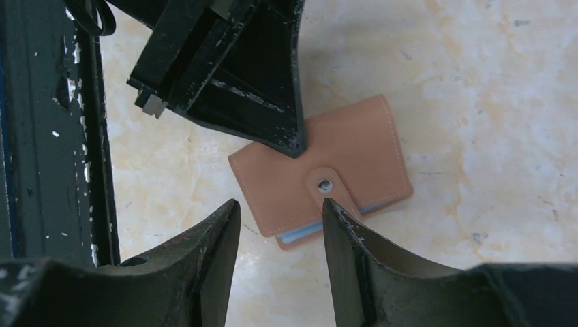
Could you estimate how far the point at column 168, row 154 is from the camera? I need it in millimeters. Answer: 222mm
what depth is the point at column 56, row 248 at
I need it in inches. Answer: 8.8in
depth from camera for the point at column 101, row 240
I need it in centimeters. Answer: 22.5cm
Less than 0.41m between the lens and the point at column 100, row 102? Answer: Yes
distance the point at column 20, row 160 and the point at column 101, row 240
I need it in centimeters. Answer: 8.9cm
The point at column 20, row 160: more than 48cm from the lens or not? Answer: No
